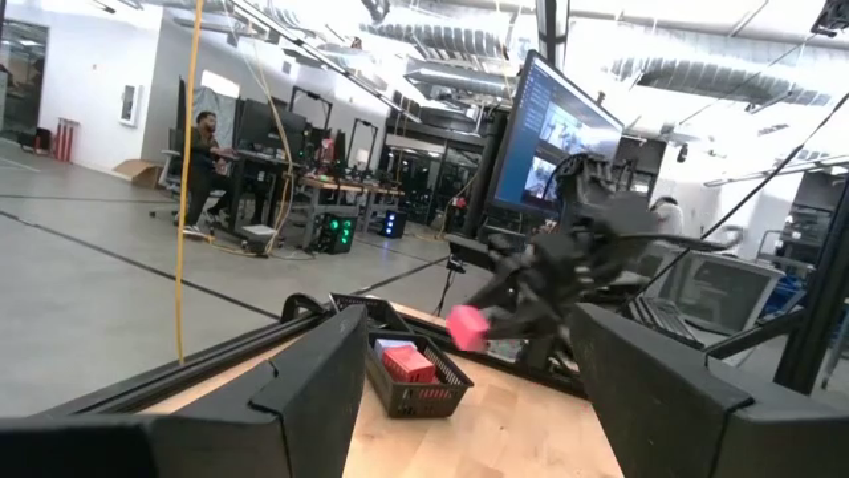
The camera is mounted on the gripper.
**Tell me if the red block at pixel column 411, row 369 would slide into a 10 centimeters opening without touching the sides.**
yes

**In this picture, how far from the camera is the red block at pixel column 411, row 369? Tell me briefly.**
52.9 centimeters, roughly.

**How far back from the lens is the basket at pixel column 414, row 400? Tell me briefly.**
Looks like 51.2 centimeters.

